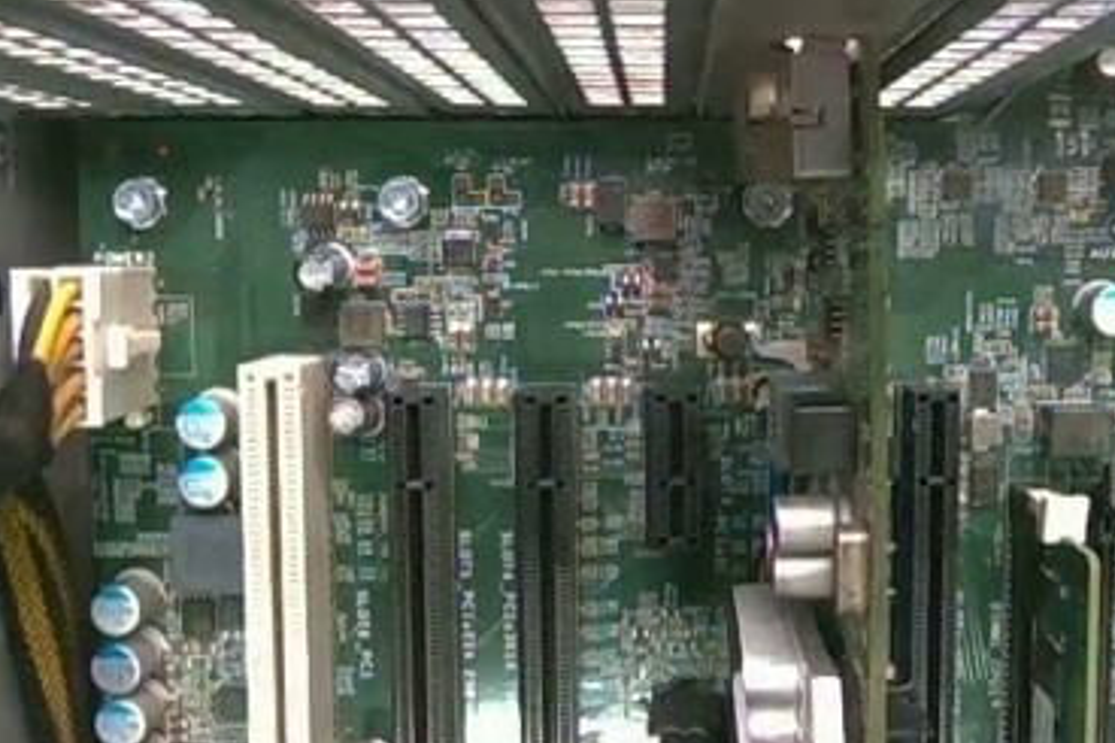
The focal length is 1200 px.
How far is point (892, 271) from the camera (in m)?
0.196
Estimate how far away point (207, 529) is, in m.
0.189
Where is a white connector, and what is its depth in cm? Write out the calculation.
Location: (119, 292)
Edges: (81, 265), (89, 428)
Size in pixels = √((89 - 81)² + (428 - 265)²) = 163 px
True size ≈ 2.3 cm
Depth = focal length × true size / size in pixels = 1200 × 2.3 / 163 = 16.9 cm
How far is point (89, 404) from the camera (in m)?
0.169
